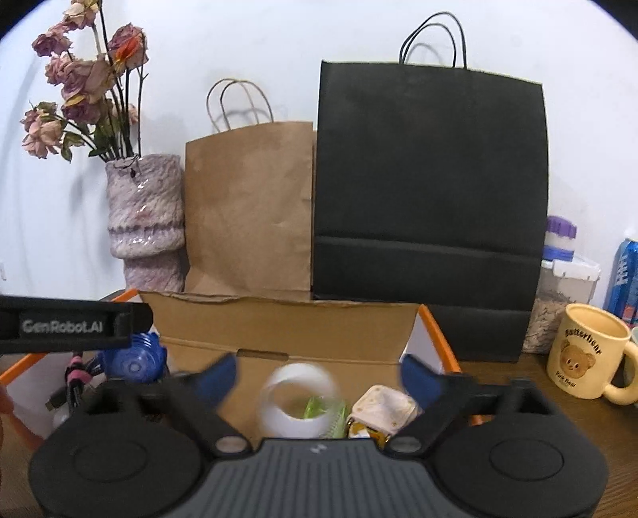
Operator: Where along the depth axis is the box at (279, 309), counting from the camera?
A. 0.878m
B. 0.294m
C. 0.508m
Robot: B
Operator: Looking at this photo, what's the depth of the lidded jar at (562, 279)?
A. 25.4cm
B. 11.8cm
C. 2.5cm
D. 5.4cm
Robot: A
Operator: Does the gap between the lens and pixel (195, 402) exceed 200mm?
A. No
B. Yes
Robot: A
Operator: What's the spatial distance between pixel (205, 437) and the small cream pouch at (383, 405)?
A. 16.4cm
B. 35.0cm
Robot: A
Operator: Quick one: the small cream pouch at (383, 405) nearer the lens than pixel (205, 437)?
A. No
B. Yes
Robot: A
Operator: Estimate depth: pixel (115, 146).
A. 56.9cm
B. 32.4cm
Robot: B
